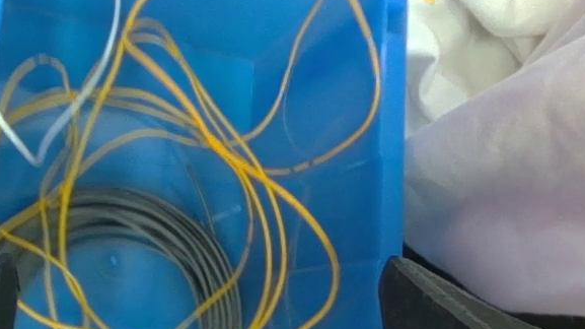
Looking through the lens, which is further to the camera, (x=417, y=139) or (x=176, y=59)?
(x=176, y=59)

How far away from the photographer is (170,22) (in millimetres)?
299

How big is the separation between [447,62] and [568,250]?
0.569 ft

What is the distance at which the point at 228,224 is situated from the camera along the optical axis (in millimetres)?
312

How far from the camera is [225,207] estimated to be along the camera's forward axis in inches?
12.34

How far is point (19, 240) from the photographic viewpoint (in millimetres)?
256

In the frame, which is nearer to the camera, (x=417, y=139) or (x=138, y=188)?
(x=417, y=139)

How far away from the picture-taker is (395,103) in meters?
0.244

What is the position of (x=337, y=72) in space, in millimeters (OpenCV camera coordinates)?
(16, -36, 268)

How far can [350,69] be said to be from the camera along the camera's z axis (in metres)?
0.260

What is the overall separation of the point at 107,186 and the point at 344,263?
115mm

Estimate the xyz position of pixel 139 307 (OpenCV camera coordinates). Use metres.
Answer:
(-0.069, 0.064, 0.287)

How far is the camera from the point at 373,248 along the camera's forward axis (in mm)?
231

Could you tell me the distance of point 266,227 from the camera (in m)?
0.294

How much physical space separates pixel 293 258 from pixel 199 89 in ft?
0.315

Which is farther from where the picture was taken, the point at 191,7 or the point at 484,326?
the point at 191,7

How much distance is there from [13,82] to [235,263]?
130 mm

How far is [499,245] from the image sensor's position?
0.690 ft

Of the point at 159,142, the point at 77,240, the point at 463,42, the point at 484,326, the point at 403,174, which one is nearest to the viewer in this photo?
the point at 484,326

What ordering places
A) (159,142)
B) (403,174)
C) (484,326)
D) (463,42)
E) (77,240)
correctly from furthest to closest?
(463,42) → (159,142) → (77,240) → (403,174) → (484,326)

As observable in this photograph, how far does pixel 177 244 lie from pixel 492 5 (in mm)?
183

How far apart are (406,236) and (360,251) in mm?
39

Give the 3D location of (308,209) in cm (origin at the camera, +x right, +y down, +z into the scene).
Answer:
(0.5, 1.9, 26.9)
